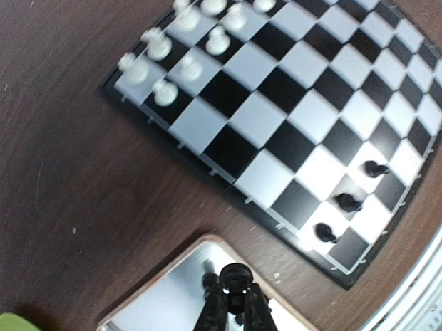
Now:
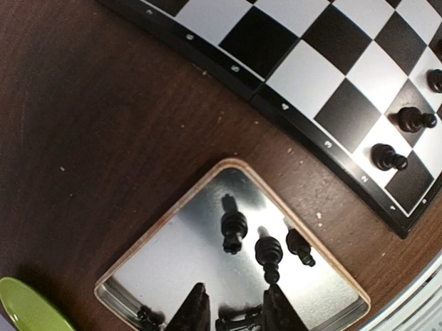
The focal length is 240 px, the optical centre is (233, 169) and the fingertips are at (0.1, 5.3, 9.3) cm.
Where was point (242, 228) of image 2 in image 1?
[217, 284]
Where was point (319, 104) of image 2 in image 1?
[274, 196]
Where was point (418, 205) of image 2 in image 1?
[358, 265]
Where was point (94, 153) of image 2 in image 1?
[102, 222]
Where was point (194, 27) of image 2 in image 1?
[184, 136]
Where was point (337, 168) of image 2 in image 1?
[288, 242]
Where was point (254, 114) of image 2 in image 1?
[225, 204]
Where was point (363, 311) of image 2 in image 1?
out of view
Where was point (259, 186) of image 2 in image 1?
[231, 254]
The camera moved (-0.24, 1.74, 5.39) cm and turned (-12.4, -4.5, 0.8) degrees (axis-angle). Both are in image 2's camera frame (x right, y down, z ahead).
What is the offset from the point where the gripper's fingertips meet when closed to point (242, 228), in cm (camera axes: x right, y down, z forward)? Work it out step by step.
Same point in image 1: (217, 284)
Lens distortion: too large to triangulate
Depth by eye ≈ 14.4 cm
Right of the camera = (x - centre x) * depth / focal length = (242 - 233) * 14.4 / 240 = 0.5 cm
Down from the camera = (y - centre y) * depth / focal length = (228 - 169) * 14.4 / 240 = 3.5 cm
Offset = (right, down, depth) - fingertips = (0.5, 3.5, 14.4) - (0.1, 5.3, 9.3) = (0.4, -1.8, 5.1) cm
Would the fingertips close on that exact spot? no
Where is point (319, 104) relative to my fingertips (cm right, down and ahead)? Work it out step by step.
Same point in image 1: (274, 196)
Lens distortion: too large to triangulate
Depth by eye ≈ 12.1 cm
Right of the camera ≈ 4.6 cm
Down from the camera ≈ -3.5 cm
Offset = (right, down, depth) - fingertips = (4.6, -3.5, 12.1) - (0.1, 5.3, 9.3) = (4.5, -8.8, 2.8) cm
Would the fingertips close on that exact spot? no
